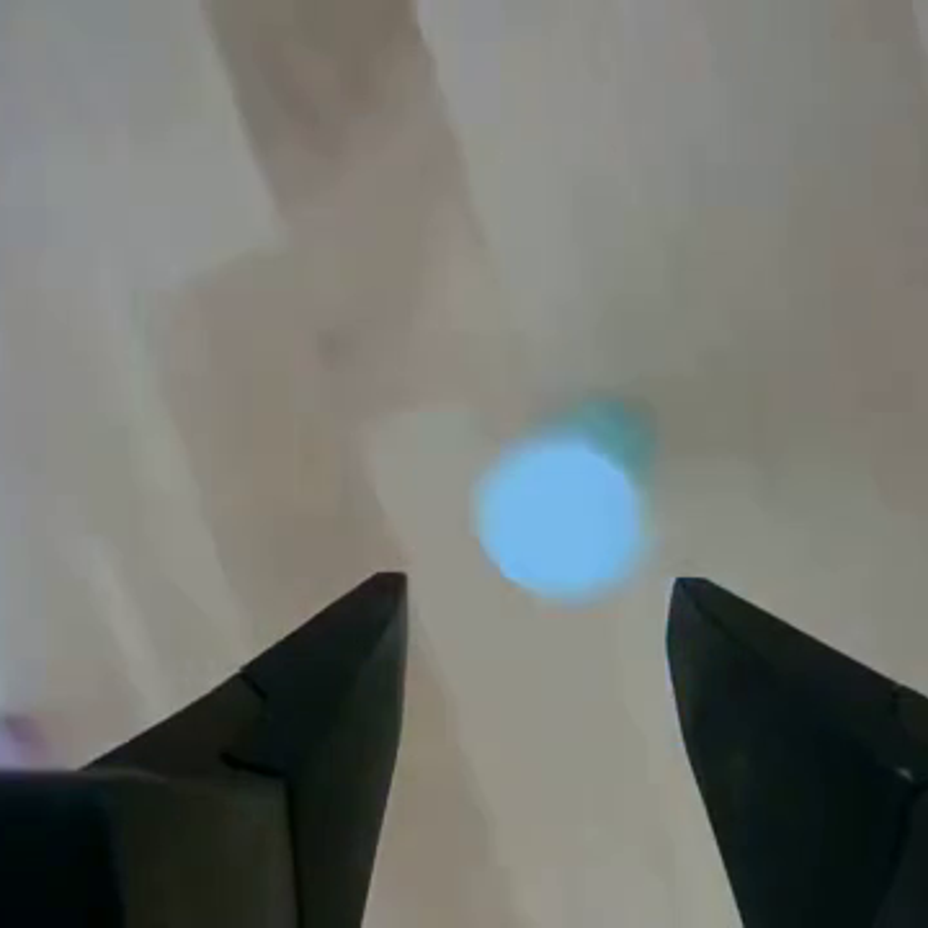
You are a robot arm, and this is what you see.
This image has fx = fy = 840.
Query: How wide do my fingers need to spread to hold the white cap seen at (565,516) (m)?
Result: I'd put it at 0.03 meters.
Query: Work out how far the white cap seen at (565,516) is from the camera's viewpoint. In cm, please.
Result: Approximately 13 centimeters.
